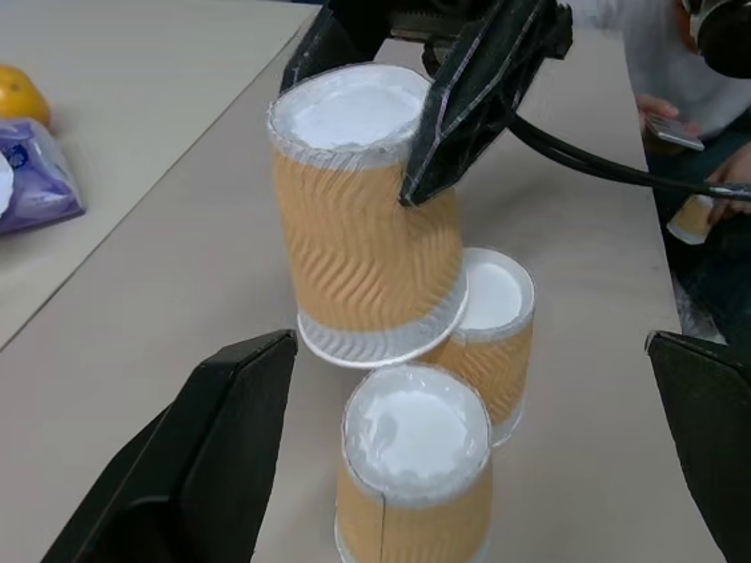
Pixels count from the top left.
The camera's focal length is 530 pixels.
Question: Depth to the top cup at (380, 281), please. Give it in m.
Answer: 0.173 m

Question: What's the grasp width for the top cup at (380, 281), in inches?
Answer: 2.2 in

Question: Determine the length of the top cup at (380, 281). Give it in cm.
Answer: 10.2 cm

